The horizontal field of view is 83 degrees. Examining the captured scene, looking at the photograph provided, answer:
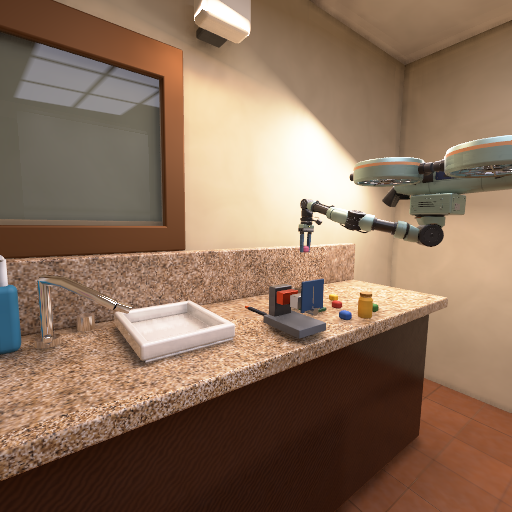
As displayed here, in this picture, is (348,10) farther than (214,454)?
Yes

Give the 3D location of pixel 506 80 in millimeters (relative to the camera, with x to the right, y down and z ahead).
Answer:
(1715, -1202, 1985)

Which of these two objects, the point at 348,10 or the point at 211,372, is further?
the point at 348,10

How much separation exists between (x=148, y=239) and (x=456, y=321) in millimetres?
2383

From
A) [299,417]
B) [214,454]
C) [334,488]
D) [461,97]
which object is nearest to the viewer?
[214,454]

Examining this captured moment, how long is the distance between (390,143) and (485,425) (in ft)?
7.242

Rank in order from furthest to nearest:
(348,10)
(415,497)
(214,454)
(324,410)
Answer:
(348,10) > (415,497) > (324,410) > (214,454)

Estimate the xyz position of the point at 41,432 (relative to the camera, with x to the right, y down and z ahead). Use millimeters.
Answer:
(-415, 342, 561)

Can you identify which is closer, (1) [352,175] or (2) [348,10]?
(1) [352,175]

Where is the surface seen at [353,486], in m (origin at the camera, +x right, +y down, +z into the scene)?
(0.464, 1.097, 1.379)

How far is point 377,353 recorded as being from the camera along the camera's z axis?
139.1 cm

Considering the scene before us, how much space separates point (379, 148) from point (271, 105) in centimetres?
116.8

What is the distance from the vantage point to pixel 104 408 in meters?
0.636

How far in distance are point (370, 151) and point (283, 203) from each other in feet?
3.394

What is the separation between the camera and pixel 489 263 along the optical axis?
2116 millimetres

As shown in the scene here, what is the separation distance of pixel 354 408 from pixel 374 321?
426mm

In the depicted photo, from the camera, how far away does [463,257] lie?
2245 millimetres

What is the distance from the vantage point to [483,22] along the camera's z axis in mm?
1975

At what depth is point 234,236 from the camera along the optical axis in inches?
64.78

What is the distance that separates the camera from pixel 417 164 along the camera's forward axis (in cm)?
100.3

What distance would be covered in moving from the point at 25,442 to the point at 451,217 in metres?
2.722

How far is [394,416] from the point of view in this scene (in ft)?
5.127

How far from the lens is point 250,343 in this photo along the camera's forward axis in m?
0.991
